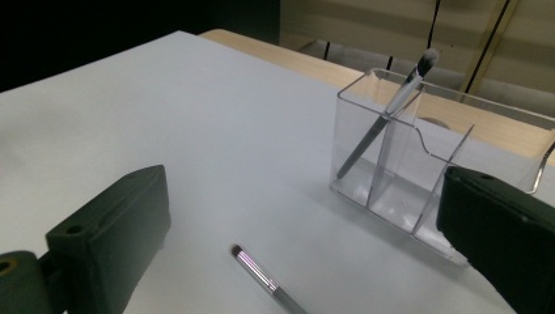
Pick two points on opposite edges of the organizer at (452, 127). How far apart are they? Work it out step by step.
Real span ≈ 11.5 cm
Edges: (411, 234), (454, 90)
Span in the image = sqrt((454 - 411)^2 + (234 - 90)^2) = 150 px
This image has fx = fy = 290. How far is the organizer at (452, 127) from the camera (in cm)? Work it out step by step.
Distance from the camera = focal length * real span / span in the image = 290 * 11.5 / 150 = 22.2 cm
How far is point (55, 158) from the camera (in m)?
0.328
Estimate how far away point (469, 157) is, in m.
0.211
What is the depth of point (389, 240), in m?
0.230
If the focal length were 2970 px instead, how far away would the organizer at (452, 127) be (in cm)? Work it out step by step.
Distance from the camera = focal length * real span / span in the image = 2970 * 11.5 / 150 = 227.7 cm
